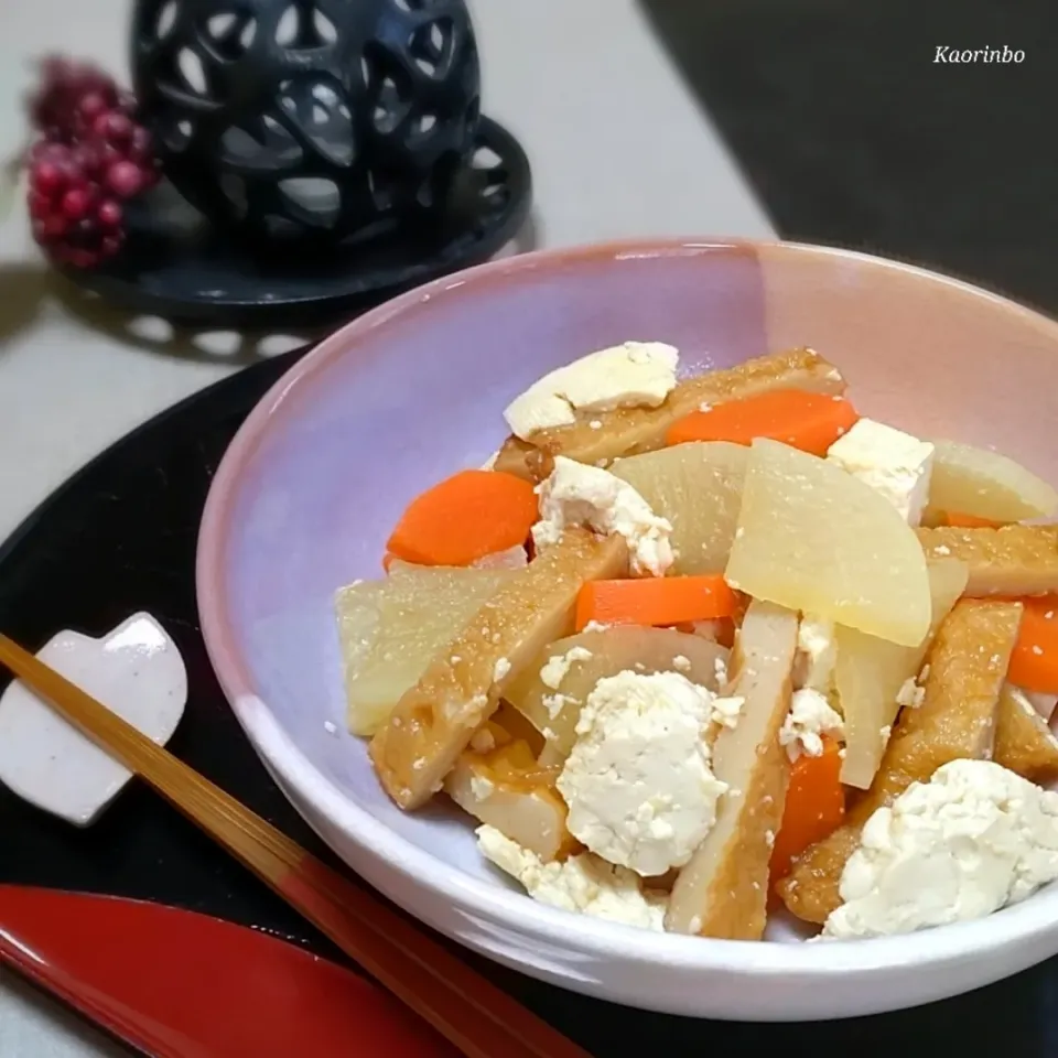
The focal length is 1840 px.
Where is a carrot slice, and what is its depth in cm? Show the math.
Location: (770, 420)
Endpoints: (669, 427), (859, 416)
Apparent size = sqrt((859 - 669)^2 + (427 - 416)^2) = 190 px
Real size: about 4.1 cm
Distance from the camera = focal length * real size / apparent size = 1840 * 4.1 / 190 = 39.7 cm
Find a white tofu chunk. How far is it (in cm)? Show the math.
Location: (887, 464)
Endpoints: (848, 432), (928, 497)
Apparent size = sqrt((928 - 848)^2 + (497 - 432)^2) = 103 px
Real size: about 2.1 cm
Distance from the camera = focal length * real size / apparent size = 1840 * 2.1 / 103 = 37.5 cm
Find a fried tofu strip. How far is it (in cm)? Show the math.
Location: (664, 416)
Endpoints: (495, 465), (832, 366)
Apparent size = sqrt((832 - 495)^2 + (465 - 366)^2) = 351 px
Real size: about 7.6 cm
Distance from the camera = focal length * real size / apparent size = 1840 * 7.6 / 351 = 39.8 cm
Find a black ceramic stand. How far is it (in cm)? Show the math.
Location: (314, 277)
Endpoints: (73, 280), (529, 207)
Apparent size = sqrt((529 - 73)^2 + (280 - 207)^2) = 462 px
Real size: about 12.5 cm
Distance from the camera = focal length * real size / apparent size = 1840 * 12.5 / 462 = 49.8 cm
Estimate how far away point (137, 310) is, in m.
0.501
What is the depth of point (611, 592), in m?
0.356
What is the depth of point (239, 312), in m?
0.487
